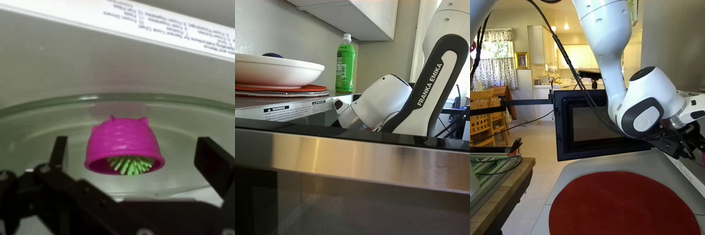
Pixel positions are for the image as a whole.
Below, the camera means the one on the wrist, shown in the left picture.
| breadth of the pink cup at <123, 138> | 5 cm |
